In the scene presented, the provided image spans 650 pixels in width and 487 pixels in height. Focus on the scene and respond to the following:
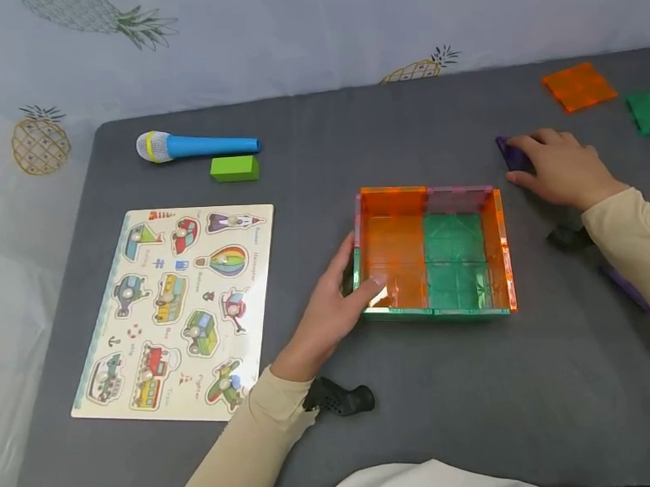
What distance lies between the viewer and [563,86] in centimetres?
52.8

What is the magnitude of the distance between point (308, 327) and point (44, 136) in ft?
1.93

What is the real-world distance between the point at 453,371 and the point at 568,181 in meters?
0.27

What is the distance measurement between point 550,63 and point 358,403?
0.60m

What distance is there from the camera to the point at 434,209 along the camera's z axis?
495 millimetres

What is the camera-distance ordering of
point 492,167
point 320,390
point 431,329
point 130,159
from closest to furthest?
point 320,390
point 431,329
point 492,167
point 130,159

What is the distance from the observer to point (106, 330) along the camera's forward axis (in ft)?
1.73

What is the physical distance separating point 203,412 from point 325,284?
0.742 feet

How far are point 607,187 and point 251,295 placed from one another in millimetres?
432

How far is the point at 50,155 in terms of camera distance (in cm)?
67.0

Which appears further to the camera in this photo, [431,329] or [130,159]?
[130,159]

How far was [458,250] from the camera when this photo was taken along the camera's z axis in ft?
1.57

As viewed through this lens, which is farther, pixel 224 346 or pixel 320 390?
pixel 224 346

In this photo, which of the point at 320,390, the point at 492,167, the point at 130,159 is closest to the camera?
the point at 320,390

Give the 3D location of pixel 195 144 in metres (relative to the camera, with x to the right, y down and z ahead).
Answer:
(-0.192, -0.164, 0.575)

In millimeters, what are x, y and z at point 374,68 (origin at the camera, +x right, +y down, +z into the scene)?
(76, -300, 570)

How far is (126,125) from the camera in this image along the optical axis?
65.6 centimetres

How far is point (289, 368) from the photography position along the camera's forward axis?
38.1cm

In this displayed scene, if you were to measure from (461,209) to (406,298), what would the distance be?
0.15 meters

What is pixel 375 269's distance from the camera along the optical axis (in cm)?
48.6

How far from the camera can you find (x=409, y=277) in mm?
477

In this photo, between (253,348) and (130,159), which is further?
(130,159)

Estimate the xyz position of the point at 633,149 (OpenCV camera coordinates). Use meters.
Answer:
(0.413, -0.139, 0.476)
